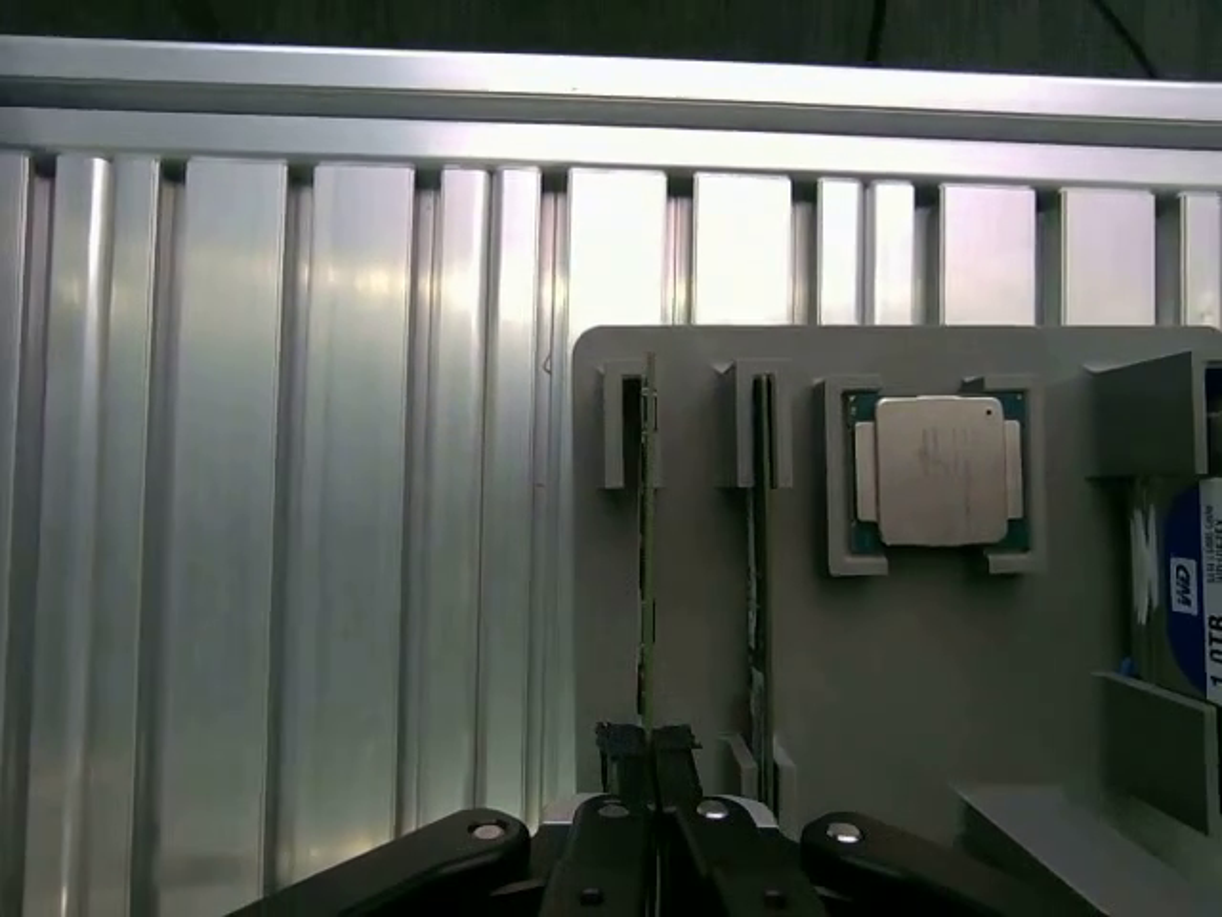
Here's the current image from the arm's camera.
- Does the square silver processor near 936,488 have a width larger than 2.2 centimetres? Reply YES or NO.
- YES.
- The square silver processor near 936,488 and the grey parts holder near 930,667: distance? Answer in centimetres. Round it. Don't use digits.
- Six centimetres.
